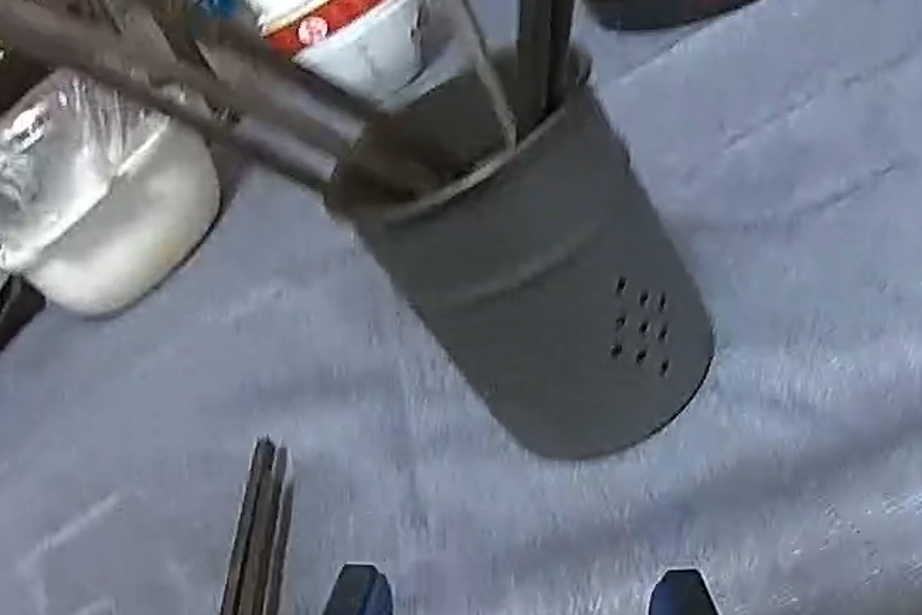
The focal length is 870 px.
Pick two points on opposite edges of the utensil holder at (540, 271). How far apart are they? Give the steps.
Real span ≈ 12.0 cm
Edges: (428, 94), (676, 412)
Span in the image = √((676 - 428)² + (412 - 94)²) = 403 px
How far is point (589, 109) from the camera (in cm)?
20.7
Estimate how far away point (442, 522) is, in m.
0.27
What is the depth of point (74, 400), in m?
0.51
